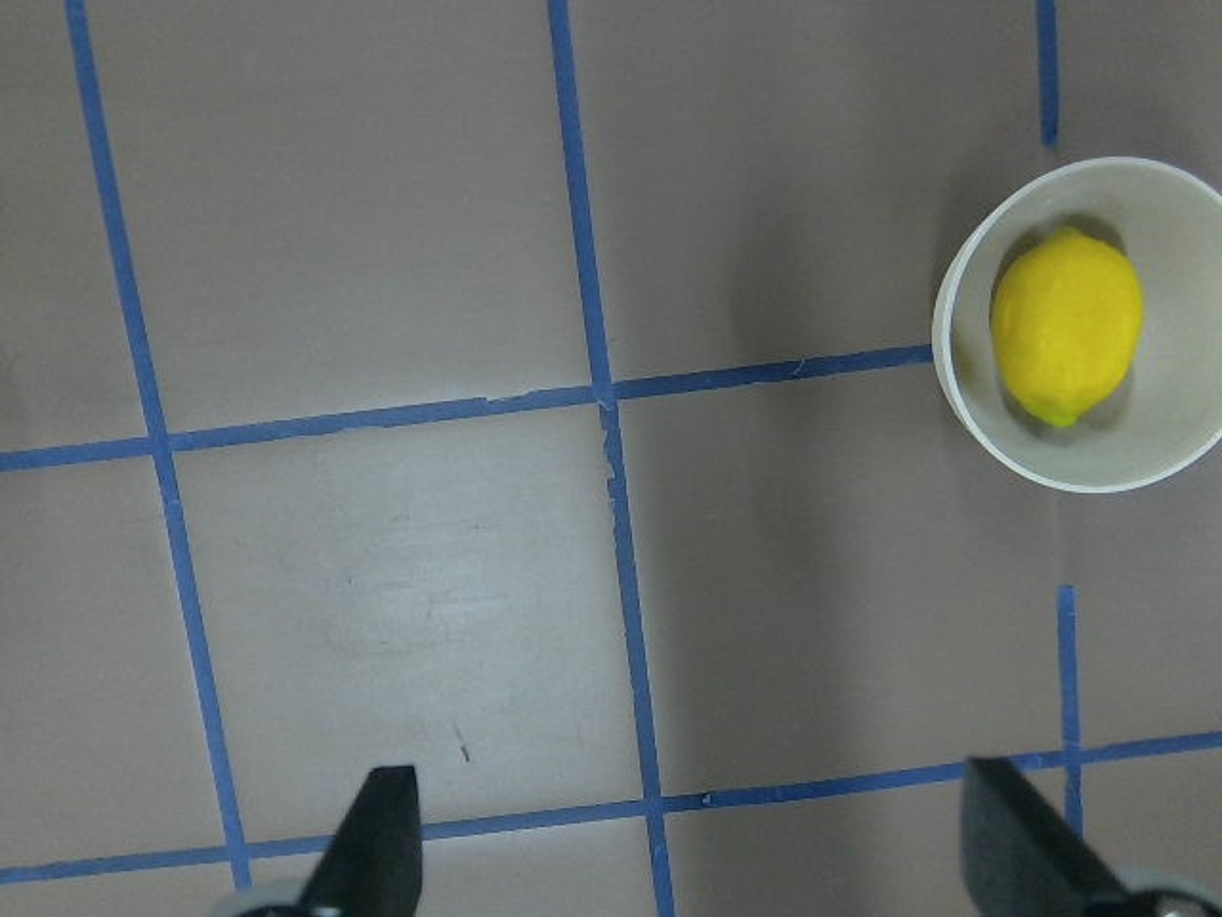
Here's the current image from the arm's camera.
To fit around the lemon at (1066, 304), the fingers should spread 7 cm.
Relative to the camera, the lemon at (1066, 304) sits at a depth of 41 cm.
